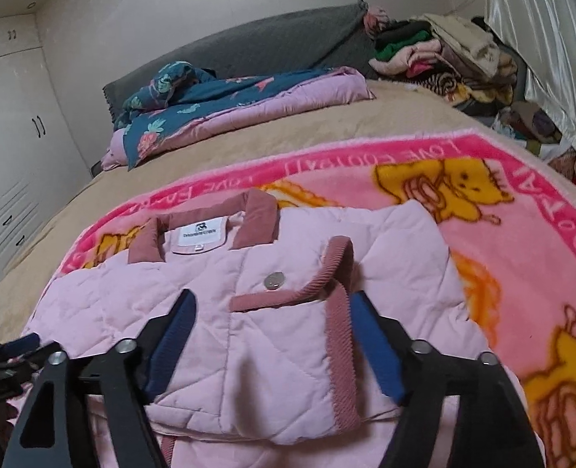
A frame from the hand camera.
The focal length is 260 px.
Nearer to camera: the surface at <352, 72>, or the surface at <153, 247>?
The surface at <153, 247>
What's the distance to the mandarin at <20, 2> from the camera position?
There isn't a mandarin in this view.
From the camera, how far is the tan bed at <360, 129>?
Approx. 0.681 meters
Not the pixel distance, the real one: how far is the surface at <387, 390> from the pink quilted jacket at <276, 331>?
Approx. 0.094 meters
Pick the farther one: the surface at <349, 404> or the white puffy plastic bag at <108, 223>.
This photo doesn't show any white puffy plastic bag.
